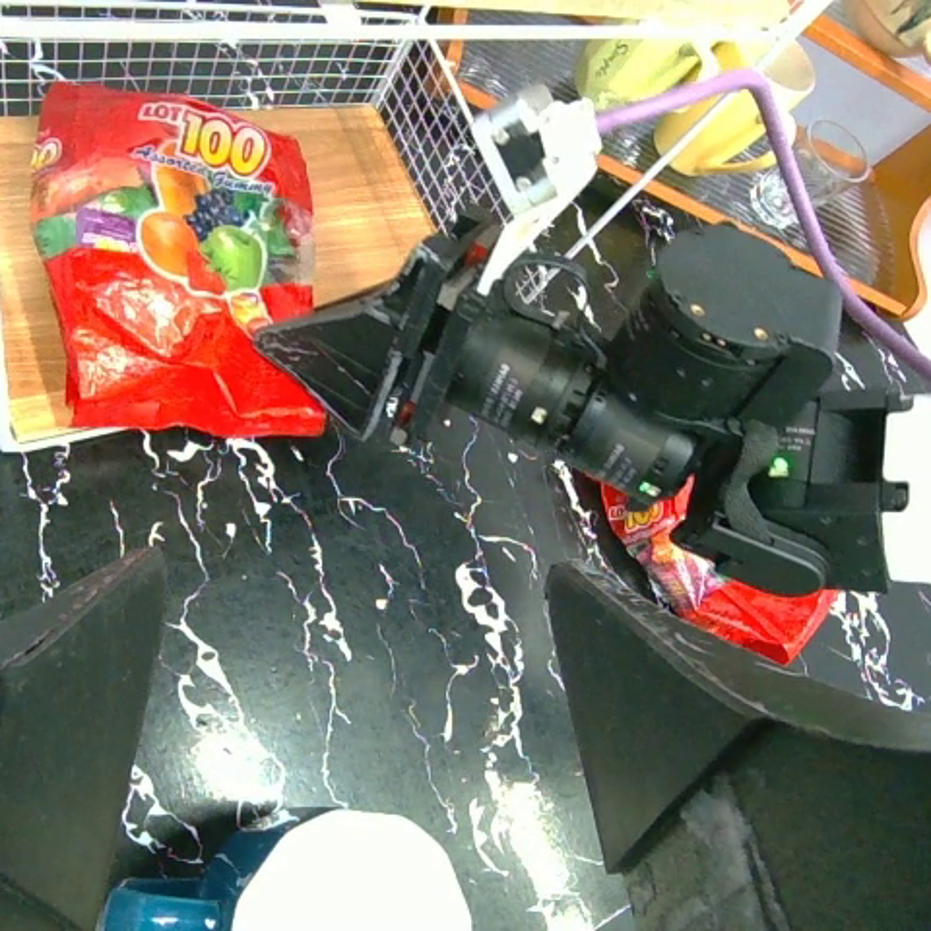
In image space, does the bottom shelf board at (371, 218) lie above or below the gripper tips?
above

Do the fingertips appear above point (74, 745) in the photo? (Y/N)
Y

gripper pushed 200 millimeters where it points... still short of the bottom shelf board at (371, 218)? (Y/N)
Y

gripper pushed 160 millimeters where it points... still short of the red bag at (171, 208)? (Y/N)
Y

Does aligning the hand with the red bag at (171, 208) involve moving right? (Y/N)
N

